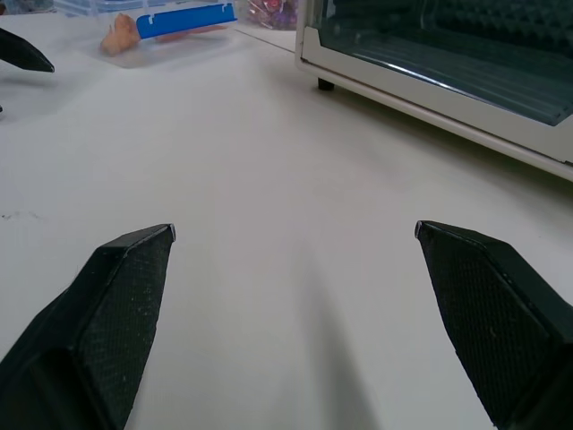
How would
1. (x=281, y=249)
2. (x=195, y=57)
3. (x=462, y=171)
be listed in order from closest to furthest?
(x=281, y=249)
(x=462, y=171)
(x=195, y=57)

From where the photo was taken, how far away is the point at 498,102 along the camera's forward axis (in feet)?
0.809

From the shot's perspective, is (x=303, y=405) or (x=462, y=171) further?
(x=462, y=171)

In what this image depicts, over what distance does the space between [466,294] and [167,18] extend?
440 mm

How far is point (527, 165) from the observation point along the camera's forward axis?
0.263m

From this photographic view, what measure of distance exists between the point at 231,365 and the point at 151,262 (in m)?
0.067

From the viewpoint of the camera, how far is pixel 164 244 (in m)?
0.095

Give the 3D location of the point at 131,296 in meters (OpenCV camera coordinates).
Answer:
(-0.031, 0.018, 0.073)

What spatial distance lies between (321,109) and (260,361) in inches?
10.42

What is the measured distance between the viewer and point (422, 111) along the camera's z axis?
0.273m

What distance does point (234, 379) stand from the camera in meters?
0.129

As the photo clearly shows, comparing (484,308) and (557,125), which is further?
(557,125)

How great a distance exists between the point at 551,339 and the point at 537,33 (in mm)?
414

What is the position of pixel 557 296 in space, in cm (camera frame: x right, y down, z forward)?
(4.9, 1.5, 6.2)

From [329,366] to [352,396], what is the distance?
0.044 feet

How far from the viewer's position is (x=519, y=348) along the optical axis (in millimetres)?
61

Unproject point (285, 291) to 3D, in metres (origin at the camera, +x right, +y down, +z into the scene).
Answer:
(0.001, 0.037, 0.165)

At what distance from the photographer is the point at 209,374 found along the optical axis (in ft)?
0.420

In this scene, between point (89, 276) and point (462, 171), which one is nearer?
point (89, 276)

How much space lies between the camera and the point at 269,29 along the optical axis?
603 millimetres

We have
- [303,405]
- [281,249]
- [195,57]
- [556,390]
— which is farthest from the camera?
[195,57]

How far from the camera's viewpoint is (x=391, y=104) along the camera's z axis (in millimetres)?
290

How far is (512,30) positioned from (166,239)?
43.0 centimetres
